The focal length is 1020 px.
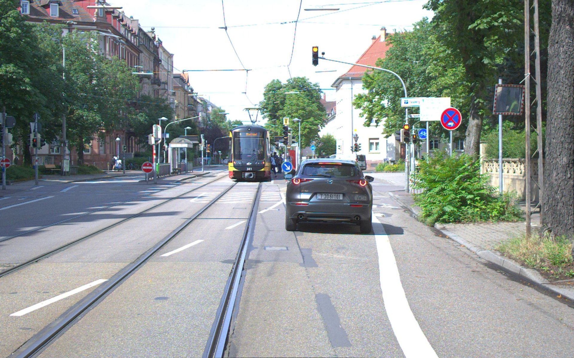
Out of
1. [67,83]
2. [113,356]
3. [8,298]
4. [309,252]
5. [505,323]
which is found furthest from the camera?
[67,83]

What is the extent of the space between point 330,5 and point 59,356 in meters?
42.4

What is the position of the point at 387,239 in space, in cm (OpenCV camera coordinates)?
(201, 125, 2013)

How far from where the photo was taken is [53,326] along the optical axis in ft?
30.6

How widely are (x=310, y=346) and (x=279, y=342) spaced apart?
358mm

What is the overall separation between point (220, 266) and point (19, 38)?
182 feet

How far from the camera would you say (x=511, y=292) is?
12.6 meters

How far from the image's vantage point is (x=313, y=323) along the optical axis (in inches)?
374

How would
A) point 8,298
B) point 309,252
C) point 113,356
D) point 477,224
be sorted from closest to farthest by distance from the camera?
point 113,356, point 8,298, point 309,252, point 477,224

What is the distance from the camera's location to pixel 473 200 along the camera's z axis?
24.8 meters

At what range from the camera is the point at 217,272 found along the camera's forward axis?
13641 mm

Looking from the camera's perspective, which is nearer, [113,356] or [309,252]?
[113,356]

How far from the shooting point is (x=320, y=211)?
20448mm

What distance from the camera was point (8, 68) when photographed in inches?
2560

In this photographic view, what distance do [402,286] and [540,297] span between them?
1647 mm

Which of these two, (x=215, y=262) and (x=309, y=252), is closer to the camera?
(x=215, y=262)

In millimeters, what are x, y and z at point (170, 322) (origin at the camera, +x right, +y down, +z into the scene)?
(-1067, 1373, 9576)

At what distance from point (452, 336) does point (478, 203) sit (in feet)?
52.1

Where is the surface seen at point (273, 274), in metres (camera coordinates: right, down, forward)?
(-0.15, 1.32, 13.71)

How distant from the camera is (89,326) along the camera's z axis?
30.6 ft

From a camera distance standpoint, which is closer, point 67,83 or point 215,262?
point 215,262

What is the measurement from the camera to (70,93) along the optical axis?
75.6 metres

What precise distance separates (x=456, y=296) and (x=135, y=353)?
491cm
